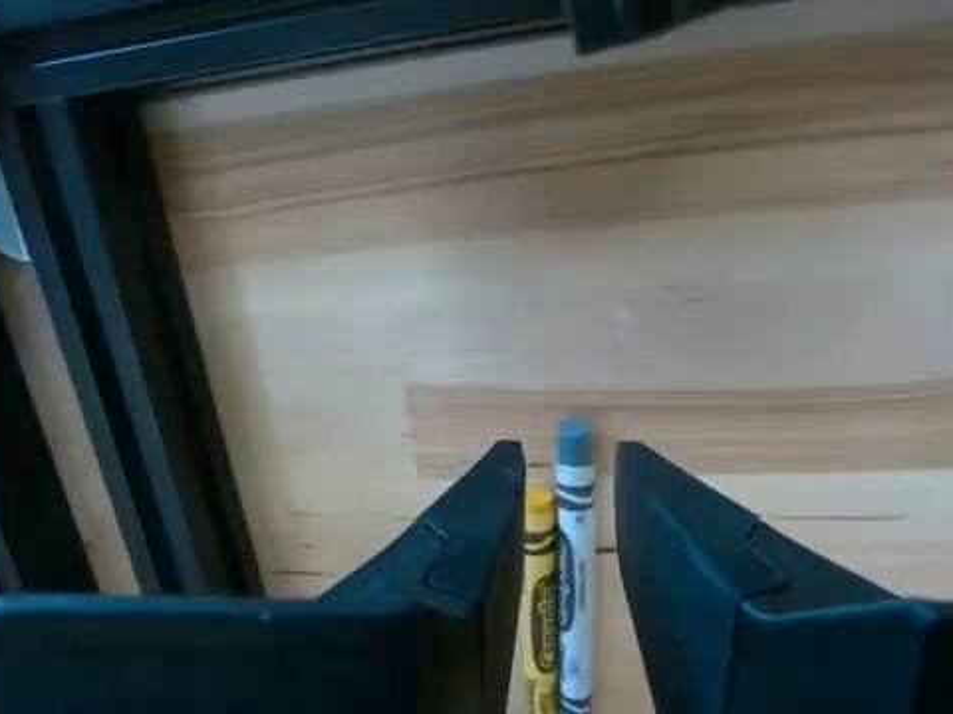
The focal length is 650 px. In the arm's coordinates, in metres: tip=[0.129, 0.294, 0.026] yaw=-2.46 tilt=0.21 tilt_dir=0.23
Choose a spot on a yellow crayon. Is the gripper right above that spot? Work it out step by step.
Yellow crayon: pixel (541, 502)
Spot straight below the gripper: (591, 408)
Error right in the picture ≈ -0.011 m
Error up in the picture ≈ -0.023 m
Picture right, in the arm's axes = (cos(yaw), sin(yaw)) = (cos(-2.46), sin(-2.46)) = (-0.777, -0.630)
Picture up, in the arm's axes = (-sin(yaw), cos(yaw)) = (0.630, -0.777)
Move = error right · picture right + error up · picture up = -0.011 · (-0.777, -0.630) + (-0.023) · (0.630, -0.777) = (-0.006, 0.025) m
New position = tip + move = (0.129, 0.294) + (-0.006, 0.025) = (0.123, 0.319) m
Length of the move = √((-0.006)² + 0.025²) = 0.026 m
Lined up (within 0.02 m)? 0.026 ≥ 0.02, so no
